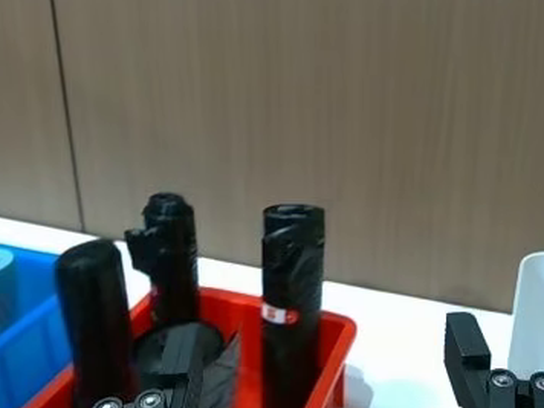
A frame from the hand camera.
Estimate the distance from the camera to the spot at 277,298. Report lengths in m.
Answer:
Approx. 0.437m.
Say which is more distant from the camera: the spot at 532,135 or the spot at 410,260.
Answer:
The spot at 410,260.
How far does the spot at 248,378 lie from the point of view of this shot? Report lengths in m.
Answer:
Approx. 0.516m.
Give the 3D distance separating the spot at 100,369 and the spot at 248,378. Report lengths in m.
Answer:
Approx. 0.155m.
